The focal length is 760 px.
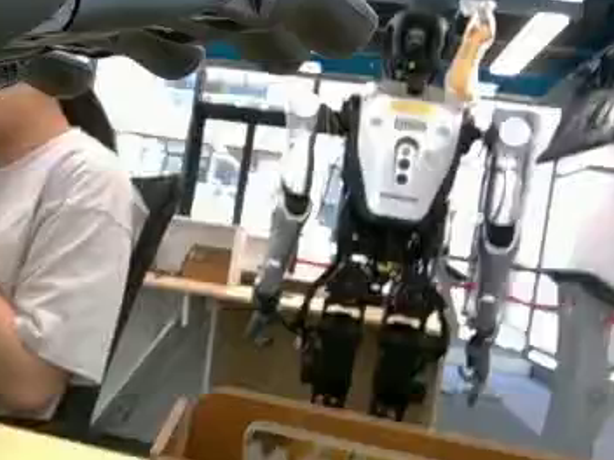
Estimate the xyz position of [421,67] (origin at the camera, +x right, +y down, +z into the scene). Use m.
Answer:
(0.288, -0.430, 2.096)

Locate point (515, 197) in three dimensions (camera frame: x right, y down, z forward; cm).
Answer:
(51.6, -8.2, 207.0)

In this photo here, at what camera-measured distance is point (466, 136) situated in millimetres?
2051

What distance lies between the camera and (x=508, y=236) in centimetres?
207.3

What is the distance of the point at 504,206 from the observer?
2.06 m

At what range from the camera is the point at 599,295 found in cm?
332.7

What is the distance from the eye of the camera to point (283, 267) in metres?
2.09

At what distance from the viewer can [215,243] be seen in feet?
9.37

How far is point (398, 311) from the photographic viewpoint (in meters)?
2.10

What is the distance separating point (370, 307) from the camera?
6.915 ft

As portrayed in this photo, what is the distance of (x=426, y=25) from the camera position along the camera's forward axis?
2.14 m
